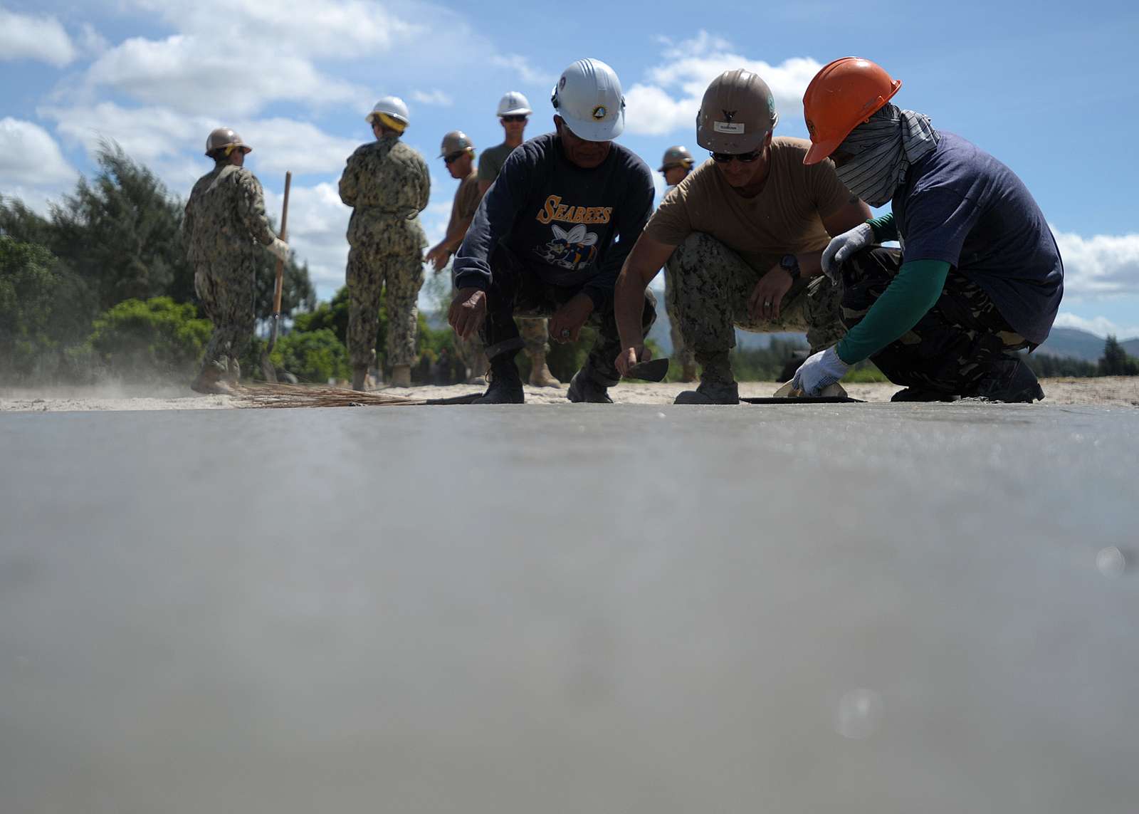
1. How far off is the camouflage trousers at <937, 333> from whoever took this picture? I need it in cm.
About 316.0 cm.
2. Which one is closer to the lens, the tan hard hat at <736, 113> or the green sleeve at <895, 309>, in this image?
The green sleeve is nearer the lens.
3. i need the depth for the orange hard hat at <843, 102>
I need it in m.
The orange hard hat at <843, 102> sits about 2.966 m away.
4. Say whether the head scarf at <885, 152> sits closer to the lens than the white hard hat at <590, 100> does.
yes
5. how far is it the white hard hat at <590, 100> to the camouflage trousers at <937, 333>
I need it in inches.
My estimate is 48.7 in.
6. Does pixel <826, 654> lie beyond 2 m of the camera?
no
